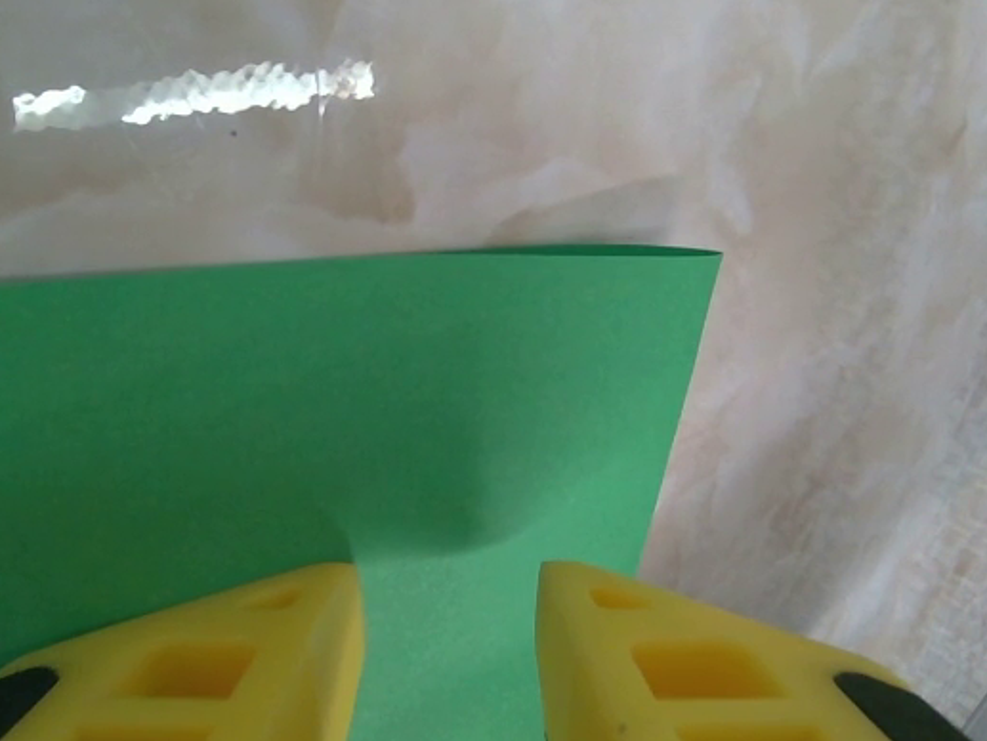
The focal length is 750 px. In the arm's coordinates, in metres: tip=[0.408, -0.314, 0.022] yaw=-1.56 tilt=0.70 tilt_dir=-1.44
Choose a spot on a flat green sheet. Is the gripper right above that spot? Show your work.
Flat green sheet: at (294, 409)
Going straight down, the gripper lands at: (414, 570)
Offset right in the picture ~ -0.015 m
Offset up in the picture ~ 0.028 m
Picture right, in the arm's axes = (cos(yaw), sin(yaw)) = (cos(-1.56), sin(-1.56)) = (0.011, -1.000)
Picture up, in the arm's axes = (-sin(yaw), cos(yaw)) = (1.000, 0.011)
Move = offset right * picture right + offset up * picture up = -0.015 * (0.011, -1.000) + 0.028 * (1.000, 0.011) = (0.028, 0.015) m
Goal = tip + move = (0.408, -0.314) + (0.028, 0.015) = (0.436, -0.299) m
Length of the move = sqrt(0.028**2 + 0.015**2) = 0.032 m
Lined up (within 0.02 m)? 0.032 >= 0.02, so no
